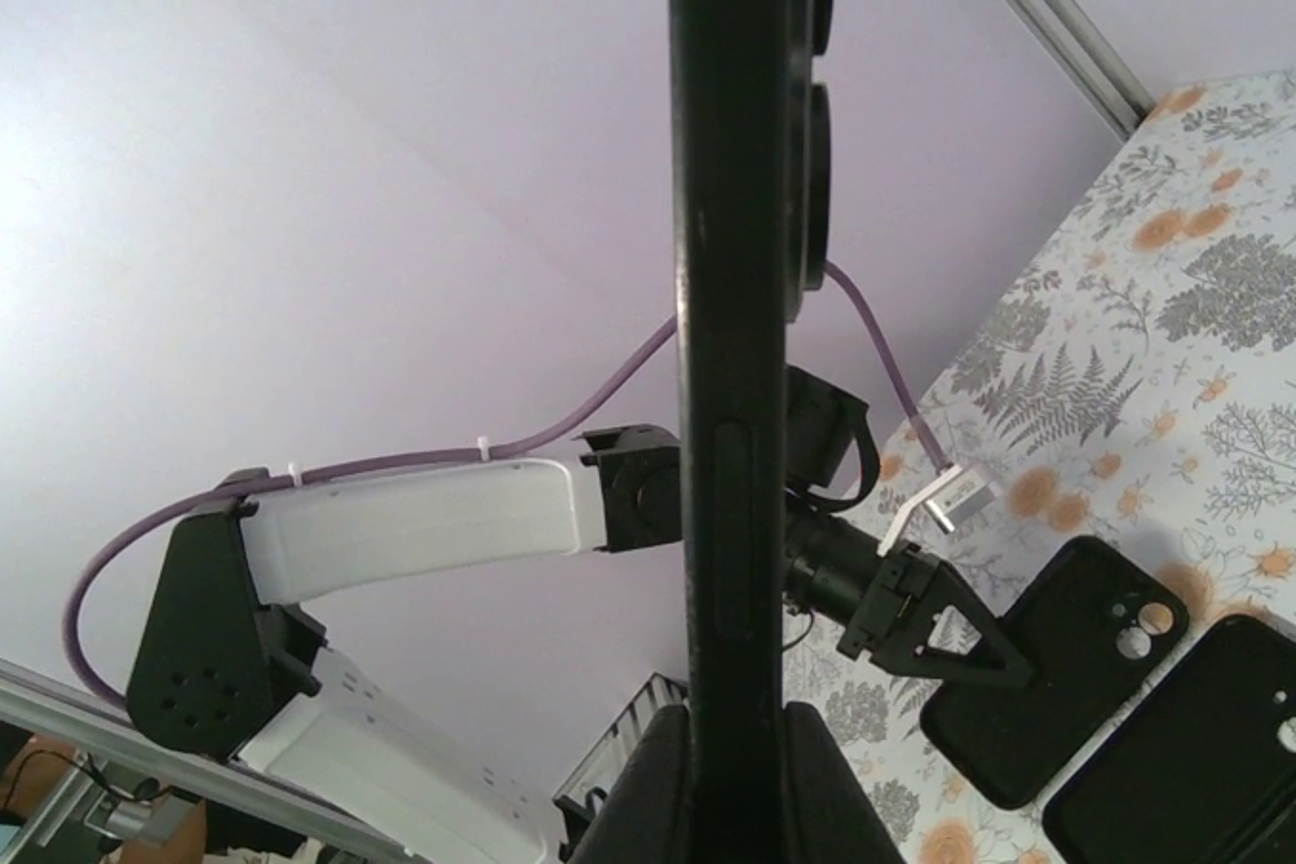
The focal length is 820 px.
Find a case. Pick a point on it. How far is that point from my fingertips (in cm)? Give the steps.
Where the fingertips would meet: pixel (747, 756), depth ≈ 9.5 cm
Case: pixel (1010, 733), depth ≈ 47.5 cm
Forward = object depth − fingertip depth = 47.5 − 9.5 = 38.0 cm
Right of the fingertips ≈ 16.1 cm
Down from the fingertips ≈ 12.2 cm
Total distance = √(forward² + right² + down²) = √(38.0² + 16.1² + 12.2²) = 43.0 cm
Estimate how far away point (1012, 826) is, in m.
0.449
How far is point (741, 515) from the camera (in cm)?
6.8
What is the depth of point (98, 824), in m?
0.918
